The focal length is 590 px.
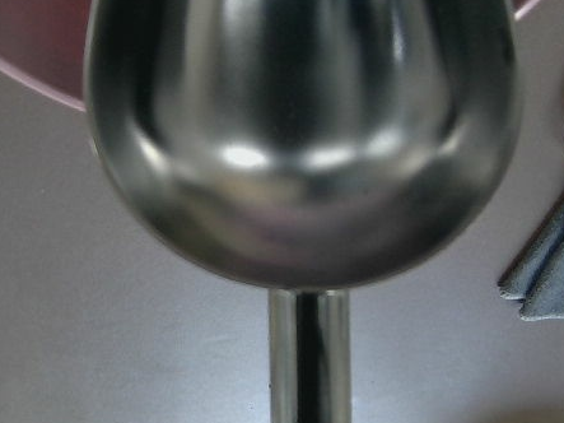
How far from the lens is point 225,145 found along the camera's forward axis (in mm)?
108

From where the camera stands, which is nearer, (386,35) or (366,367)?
(386,35)

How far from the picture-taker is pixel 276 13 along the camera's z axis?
10.4 cm

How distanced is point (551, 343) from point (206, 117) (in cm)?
43.6

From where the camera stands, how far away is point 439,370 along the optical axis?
46.7 cm

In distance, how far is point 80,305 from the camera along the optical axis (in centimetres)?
36.0

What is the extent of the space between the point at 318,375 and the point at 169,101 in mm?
57

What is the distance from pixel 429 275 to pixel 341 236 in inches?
11.48

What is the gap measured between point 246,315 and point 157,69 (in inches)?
11.60

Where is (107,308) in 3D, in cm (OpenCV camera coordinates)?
(-10.9, 6.1, 36.6)

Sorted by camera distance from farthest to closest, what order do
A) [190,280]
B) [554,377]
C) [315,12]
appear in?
1. [554,377]
2. [190,280]
3. [315,12]

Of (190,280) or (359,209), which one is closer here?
(359,209)

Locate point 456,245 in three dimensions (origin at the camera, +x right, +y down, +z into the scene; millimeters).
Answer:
(108, 21, 373)

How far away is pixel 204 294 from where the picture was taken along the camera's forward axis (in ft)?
1.214

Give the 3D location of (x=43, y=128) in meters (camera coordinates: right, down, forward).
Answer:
(-0.114, -0.040, 0.275)

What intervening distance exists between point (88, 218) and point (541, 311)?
306 millimetres

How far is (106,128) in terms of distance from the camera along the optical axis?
120 millimetres

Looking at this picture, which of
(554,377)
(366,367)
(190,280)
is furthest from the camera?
(554,377)

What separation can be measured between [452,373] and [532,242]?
142mm

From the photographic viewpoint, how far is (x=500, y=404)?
516 millimetres

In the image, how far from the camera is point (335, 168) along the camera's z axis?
10.9 centimetres

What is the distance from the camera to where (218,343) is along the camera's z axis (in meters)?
0.405
